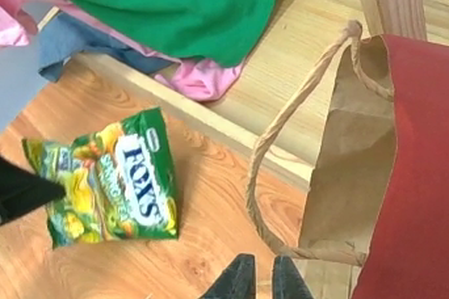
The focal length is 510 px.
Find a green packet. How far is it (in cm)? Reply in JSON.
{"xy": [114, 172], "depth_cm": 53.0}
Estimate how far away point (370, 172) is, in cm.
38.9
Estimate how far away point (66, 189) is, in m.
0.555
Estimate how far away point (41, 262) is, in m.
0.601
